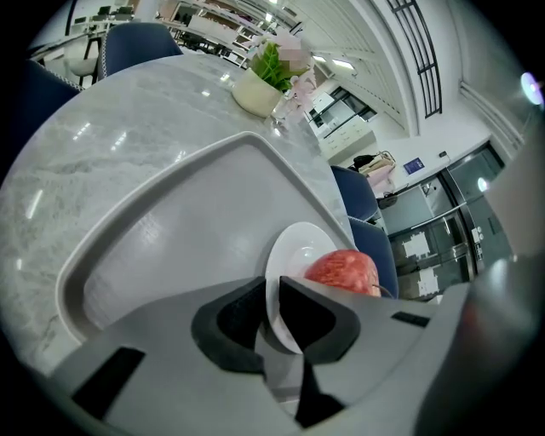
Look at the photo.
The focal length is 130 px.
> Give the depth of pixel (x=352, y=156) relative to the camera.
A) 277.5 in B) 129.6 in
B) 129.6 in
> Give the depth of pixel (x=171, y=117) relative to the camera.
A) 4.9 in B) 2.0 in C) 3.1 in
A) 4.9 in
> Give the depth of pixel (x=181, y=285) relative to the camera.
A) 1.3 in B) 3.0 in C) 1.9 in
B) 3.0 in
